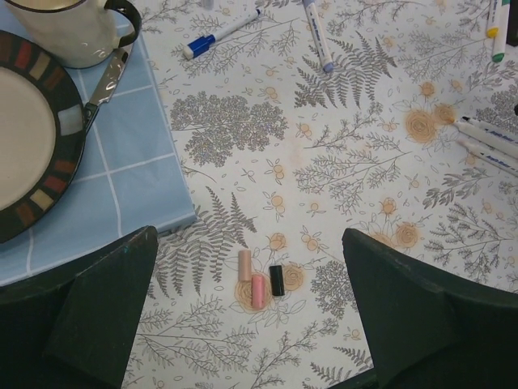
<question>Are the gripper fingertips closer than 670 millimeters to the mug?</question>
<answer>Yes.</answer>
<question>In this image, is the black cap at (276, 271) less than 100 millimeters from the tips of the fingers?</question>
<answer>No.</answer>
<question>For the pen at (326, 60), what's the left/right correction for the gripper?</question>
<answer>Right: 89 millimeters.</answer>
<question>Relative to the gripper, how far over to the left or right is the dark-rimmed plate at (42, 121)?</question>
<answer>Left: 209 millimeters.</answer>
